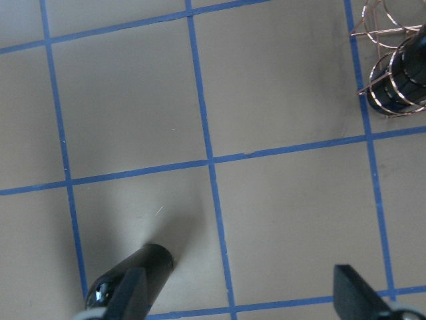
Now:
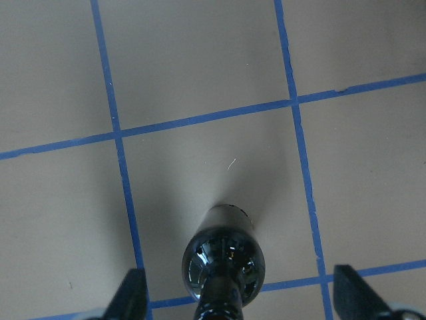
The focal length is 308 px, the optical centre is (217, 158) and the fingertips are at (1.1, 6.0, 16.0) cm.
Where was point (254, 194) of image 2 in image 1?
[176, 236]
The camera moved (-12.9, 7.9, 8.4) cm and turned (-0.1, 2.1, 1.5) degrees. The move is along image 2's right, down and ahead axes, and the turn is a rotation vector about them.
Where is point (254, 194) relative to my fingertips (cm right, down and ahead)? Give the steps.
In image 1: (176, 236)
Lens distortion: small
Without the rotation = (176, 236) rotated by (0.1, -2.1, -1.5) degrees = (167, 237)
Disparity in x = 167 - 254 = -87 px
Pixels from centre = 167 - 217 = -50 px
Depth = (focal length * move right - pixels from centre * move ahead) / disparity = (308 * (-12.9) - (-50) * 8.4) / (-87) = (-3973.2 - (-420)) / (-87) = -3553.2 / (-87) = 40.8 cm
Right of the camera = (x - centre x) * depth / focal length = (254 - 217) * 40.8 / 308 = 4.9 cm
Down from the camera = (y - centre y) * depth / focal length = (194 - 158) * 40.8 / 308 = 4.8 cm
Offset = (right, down, depth) - fingertips = (4.9, 4.8, 40.8) - (1.1, 6.0, 16.0) = (3.8, -1.2, 24.8) cm
Between the fingers? no
